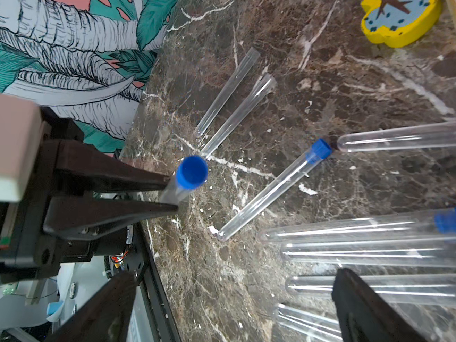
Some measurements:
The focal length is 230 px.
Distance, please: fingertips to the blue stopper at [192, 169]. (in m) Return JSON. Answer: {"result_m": 0.053}
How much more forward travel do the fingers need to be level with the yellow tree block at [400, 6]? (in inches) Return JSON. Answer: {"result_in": 5.5}
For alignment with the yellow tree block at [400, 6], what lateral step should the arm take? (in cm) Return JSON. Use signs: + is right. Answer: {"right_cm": 12.7}
